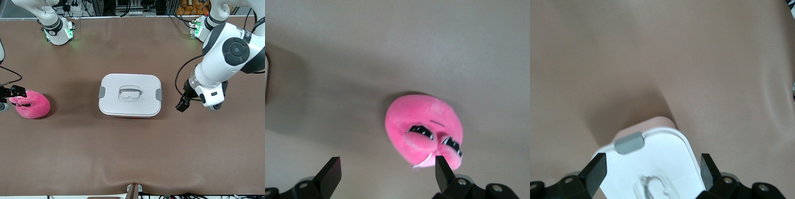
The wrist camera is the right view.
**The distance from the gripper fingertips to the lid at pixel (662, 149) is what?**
About 19.3 centimetres

